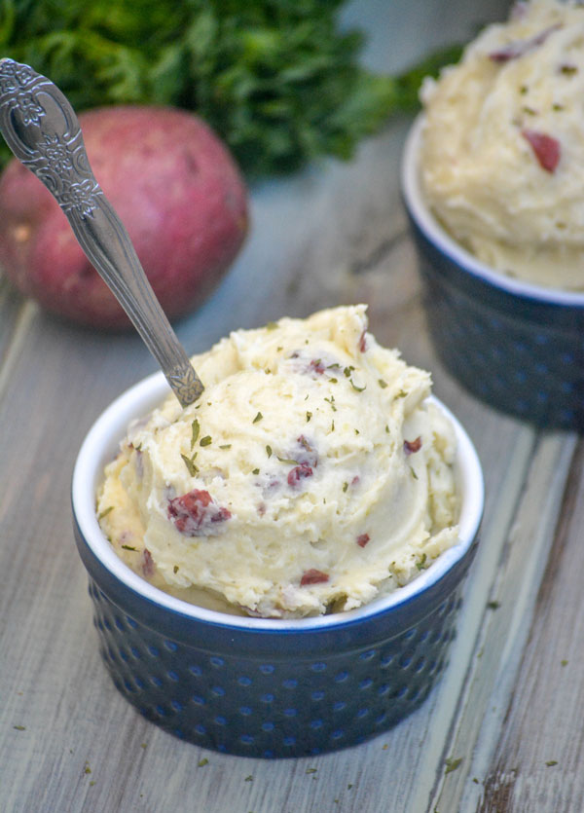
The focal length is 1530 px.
The dotted blue ramekin near [268, 654] is roughly 91mm across.
The whipped mashed potato scoop near [287, 475] is roughly 81mm across.
The span of the white rim of bowl near [110, 560] along its longest direction is 94mm.
The dotted blue ramekin near [268, 654] is at a depth of 336mm.
From the lens, the white rim of bowl near [110, 560] is about 346mm away.
The distance between the lens and the whipped mashed potato scoop near [287, 475] is 339mm.
